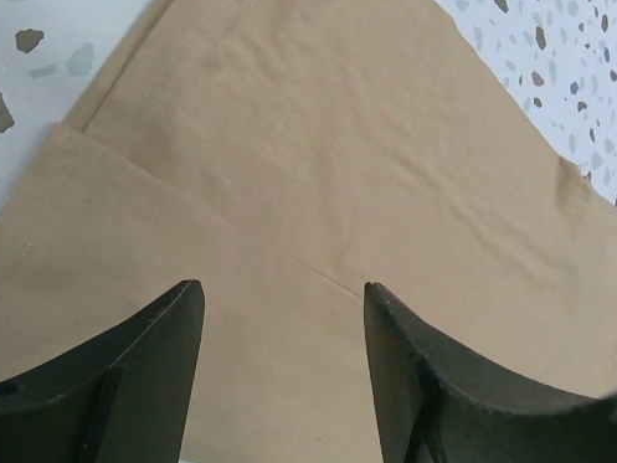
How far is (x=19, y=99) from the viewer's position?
0.653 feet

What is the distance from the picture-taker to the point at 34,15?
0.657 ft

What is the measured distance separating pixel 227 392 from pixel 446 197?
0.206 meters

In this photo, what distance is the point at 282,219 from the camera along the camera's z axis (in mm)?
277

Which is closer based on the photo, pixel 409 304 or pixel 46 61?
pixel 46 61

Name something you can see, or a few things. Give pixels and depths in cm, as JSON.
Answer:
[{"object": "cloth", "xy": [313, 132], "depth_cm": 28.6}]

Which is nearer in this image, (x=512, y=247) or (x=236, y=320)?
(x=236, y=320)

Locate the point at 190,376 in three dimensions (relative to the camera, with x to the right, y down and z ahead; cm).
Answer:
(-3.2, 4.0, 13.5)

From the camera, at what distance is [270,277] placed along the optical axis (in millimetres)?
274

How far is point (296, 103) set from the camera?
27.8 cm

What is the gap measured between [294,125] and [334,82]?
4.1 cm

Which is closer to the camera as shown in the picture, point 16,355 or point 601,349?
point 16,355

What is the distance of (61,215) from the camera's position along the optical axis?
0.692 feet

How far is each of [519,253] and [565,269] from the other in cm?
8.1

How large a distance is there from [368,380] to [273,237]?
12.0cm

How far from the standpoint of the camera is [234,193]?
259mm

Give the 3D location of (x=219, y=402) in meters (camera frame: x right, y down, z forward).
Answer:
(-0.047, 0.091, 0.260)

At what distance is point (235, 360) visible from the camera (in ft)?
0.867
